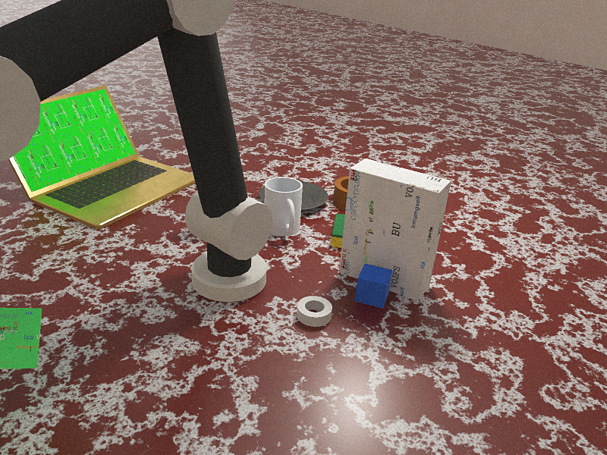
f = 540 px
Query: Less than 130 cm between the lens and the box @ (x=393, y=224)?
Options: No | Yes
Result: Yes
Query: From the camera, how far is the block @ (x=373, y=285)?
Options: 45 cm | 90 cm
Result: 90 cm
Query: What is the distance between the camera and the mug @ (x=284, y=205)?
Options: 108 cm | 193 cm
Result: 108 cm
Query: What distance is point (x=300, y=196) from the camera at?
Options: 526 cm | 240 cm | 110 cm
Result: 110 cm
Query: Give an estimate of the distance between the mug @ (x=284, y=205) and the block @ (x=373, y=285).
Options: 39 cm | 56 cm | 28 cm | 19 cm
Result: 28 cm
